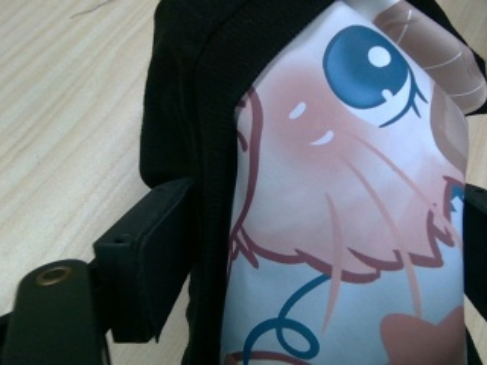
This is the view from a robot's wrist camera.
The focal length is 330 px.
### Is the blue eye at column 369, row 73 closer to the image's left edge than to its right edge?
no

### Is the blue eye at column 369, row 73 neither left of the centre nor in the exact middle of the photo?
yes

